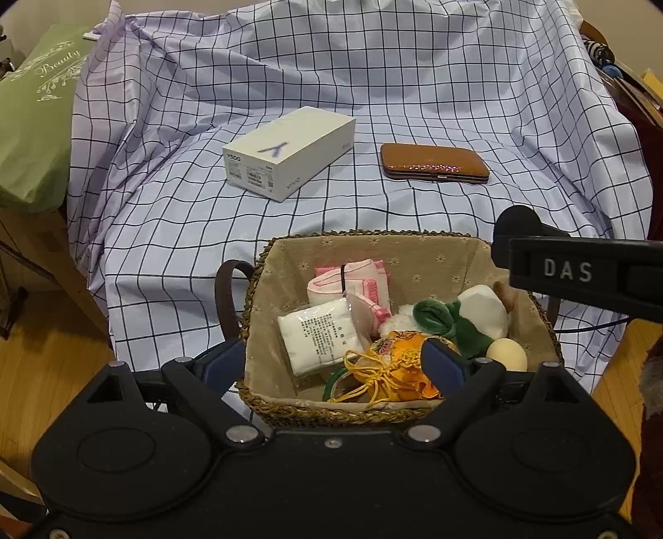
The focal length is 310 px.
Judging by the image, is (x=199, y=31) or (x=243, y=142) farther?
(x=199, y=31)

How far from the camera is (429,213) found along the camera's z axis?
12.91 inches

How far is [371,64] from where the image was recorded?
0.497 metres

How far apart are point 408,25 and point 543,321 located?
1.866 feet

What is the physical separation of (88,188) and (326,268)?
376mm

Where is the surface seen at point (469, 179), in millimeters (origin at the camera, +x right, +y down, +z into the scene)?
(182, -122, 377)

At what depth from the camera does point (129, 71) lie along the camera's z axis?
34.4cm

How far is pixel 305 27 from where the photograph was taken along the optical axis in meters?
0.448

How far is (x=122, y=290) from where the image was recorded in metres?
0.295

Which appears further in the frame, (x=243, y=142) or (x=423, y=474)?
(x=243, y=142)

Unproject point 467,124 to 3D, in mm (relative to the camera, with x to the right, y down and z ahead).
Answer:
(261, -287, 519)

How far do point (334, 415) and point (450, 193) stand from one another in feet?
0.987

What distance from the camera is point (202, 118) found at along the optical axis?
499mm

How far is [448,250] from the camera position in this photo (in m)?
0.305

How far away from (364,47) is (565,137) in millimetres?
396

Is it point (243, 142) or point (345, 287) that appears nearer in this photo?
point (345, 287)

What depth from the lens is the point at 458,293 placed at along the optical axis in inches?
12.57
